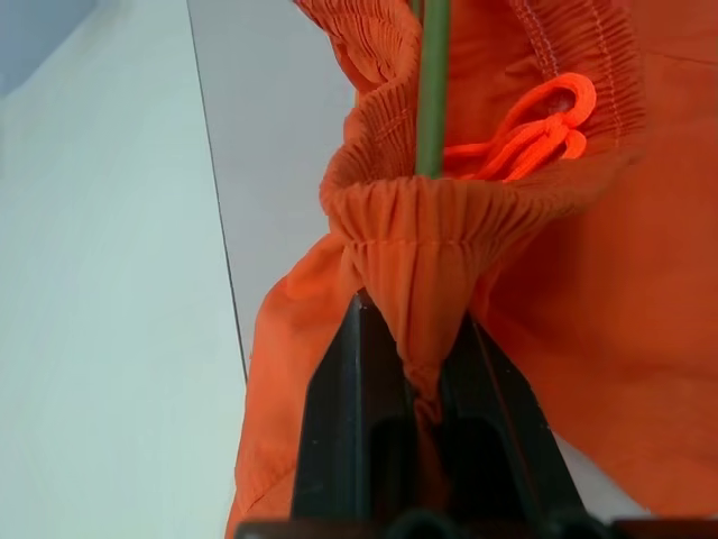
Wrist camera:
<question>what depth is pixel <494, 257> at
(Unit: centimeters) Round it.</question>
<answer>7</answer>
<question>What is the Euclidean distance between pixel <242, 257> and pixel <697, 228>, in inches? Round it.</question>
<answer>10</answer>
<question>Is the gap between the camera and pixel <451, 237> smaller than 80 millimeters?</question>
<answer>Yes</answer>
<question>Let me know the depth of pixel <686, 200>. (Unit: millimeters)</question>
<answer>156</answer>
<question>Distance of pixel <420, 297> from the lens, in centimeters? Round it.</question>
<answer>6</answer>
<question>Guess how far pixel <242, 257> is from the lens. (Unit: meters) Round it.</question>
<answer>0.32</answer>
